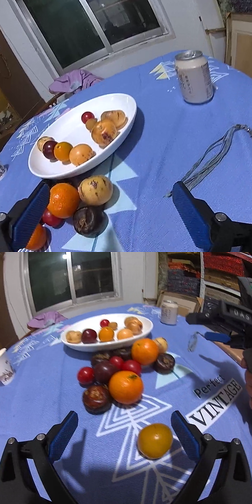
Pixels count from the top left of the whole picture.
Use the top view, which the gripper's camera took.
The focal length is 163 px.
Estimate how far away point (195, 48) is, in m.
1.12
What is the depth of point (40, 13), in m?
1.11
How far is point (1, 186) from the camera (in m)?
0.37
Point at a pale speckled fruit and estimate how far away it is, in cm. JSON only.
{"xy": [95, 189], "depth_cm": 17.9}
